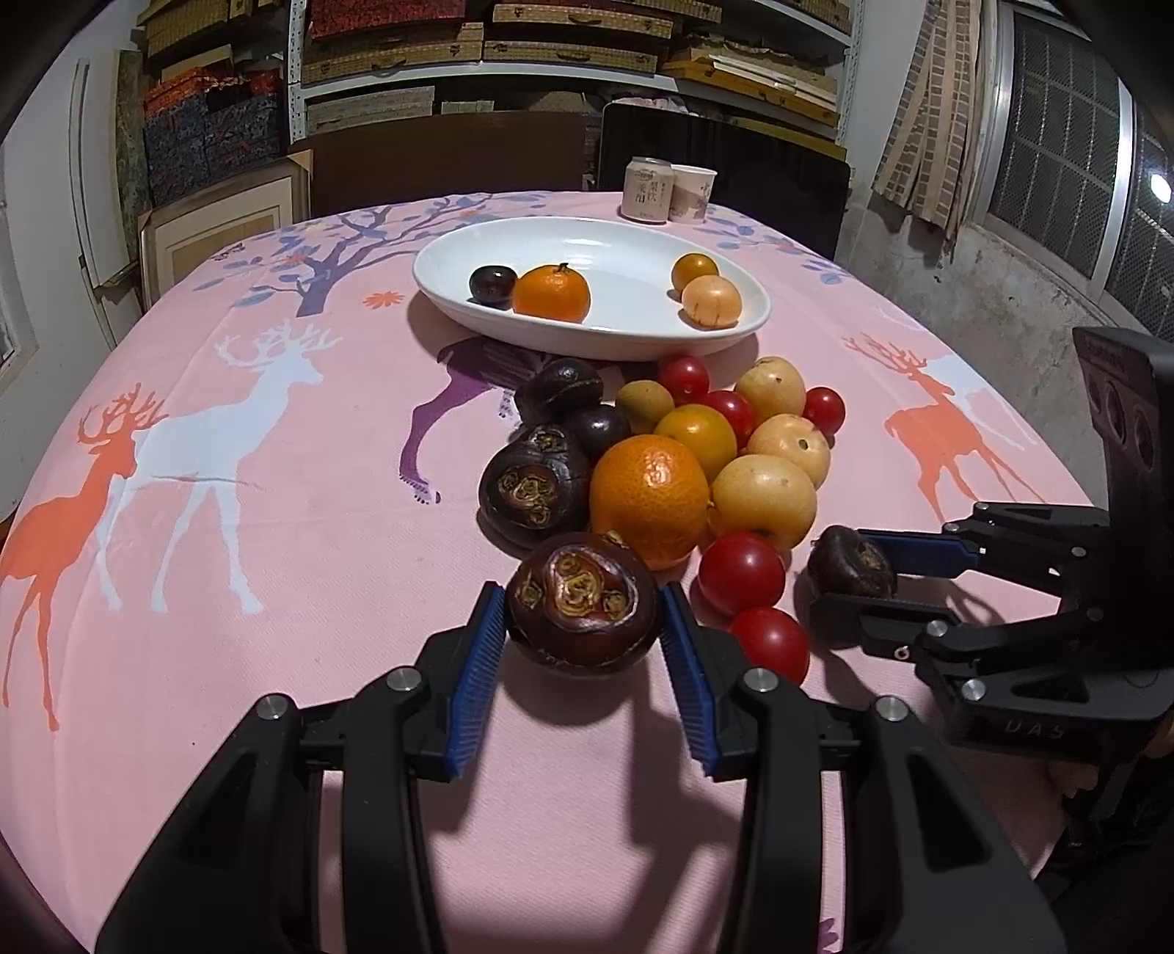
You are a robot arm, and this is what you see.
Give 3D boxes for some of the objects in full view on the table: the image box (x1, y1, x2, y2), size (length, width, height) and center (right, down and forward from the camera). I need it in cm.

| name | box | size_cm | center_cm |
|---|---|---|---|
| red cherry tomato | [698, 531, 786, 616] | [2.7, 2.5, 2.5] | [5.1, 3.6, 14.8] |

